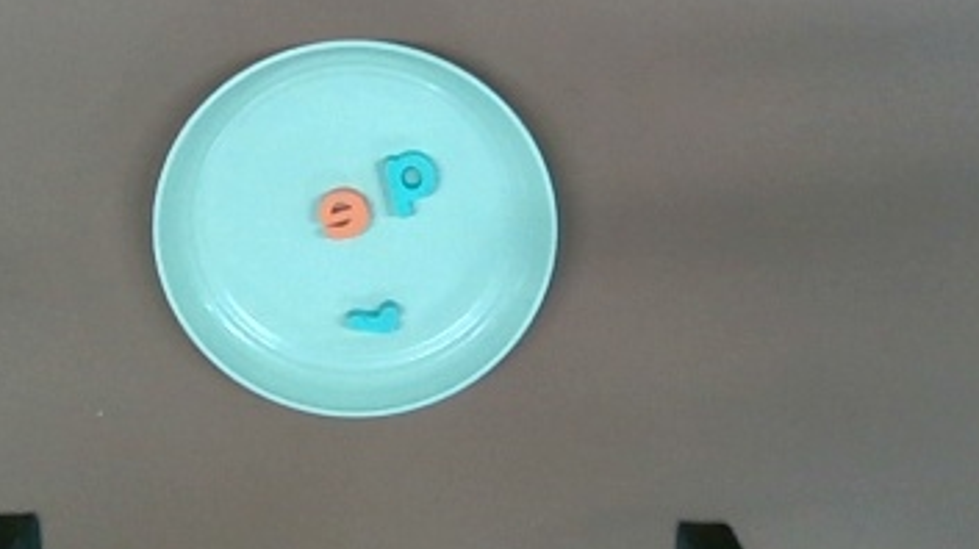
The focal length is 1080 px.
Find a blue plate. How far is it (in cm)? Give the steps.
Position in the image: (356, 203)
Edge pixels: (153, 228), (556, 228)
Size in the image = 556 - 153 = 403 px
Real size ≈ 19.8 cm
Distance from the camera = focal length × real size / size in the image = 1080 × 19.8 / 403 = 53.1 cm
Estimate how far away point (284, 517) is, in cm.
60.1
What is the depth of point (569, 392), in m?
0.585
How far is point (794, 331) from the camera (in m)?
0.580
